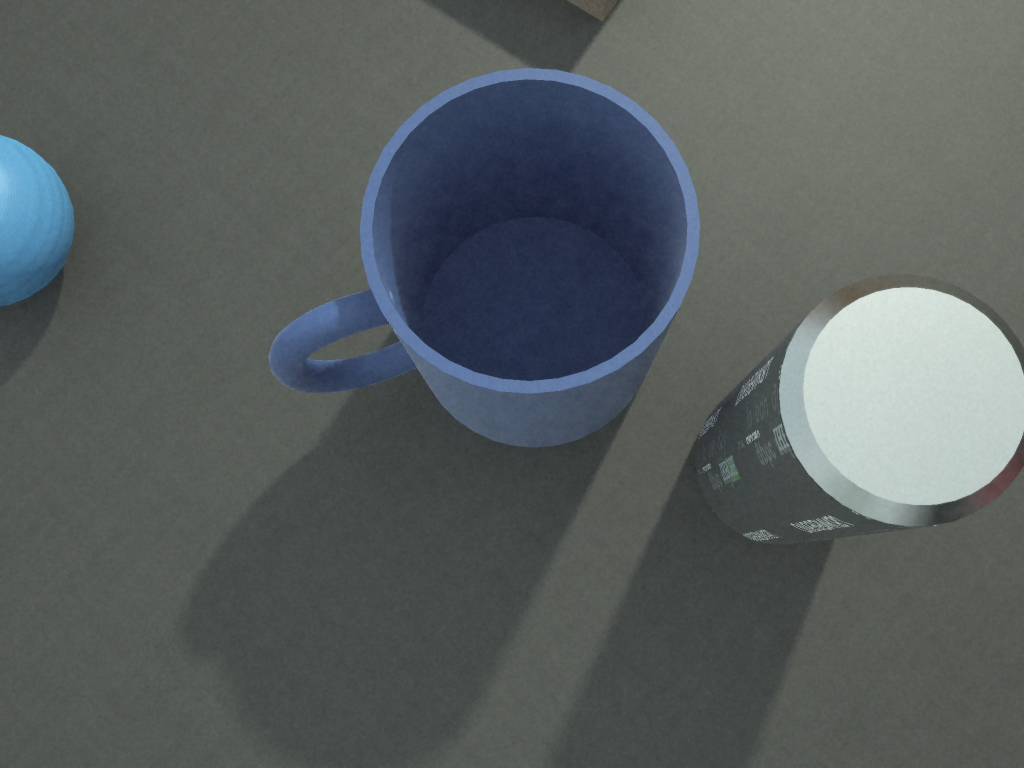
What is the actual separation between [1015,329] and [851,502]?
0.17 metres

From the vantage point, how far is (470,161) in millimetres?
299

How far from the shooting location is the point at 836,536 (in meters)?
0.26

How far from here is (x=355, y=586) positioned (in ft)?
1.12

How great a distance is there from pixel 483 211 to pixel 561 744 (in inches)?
6.80

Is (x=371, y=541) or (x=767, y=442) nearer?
(x=767, y=442)

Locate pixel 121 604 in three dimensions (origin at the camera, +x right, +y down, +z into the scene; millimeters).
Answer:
(-128, 72, 342)

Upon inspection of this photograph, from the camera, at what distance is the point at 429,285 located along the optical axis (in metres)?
0.35

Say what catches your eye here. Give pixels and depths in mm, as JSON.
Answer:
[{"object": "mug", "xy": [515, 258], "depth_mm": 355}]

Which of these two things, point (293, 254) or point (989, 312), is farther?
point (293, 254)

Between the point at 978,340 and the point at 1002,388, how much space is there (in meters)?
0.01

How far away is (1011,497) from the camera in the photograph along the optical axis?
1.112 ft

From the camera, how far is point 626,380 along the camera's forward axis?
0.902 ft

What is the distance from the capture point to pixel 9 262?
1.057ft

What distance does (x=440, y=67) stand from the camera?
37.3 cm

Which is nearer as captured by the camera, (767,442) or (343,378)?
(767,442)

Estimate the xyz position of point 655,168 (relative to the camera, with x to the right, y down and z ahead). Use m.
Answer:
(0.037, -0.055, 0.268)

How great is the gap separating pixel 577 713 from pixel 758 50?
236 millimetres
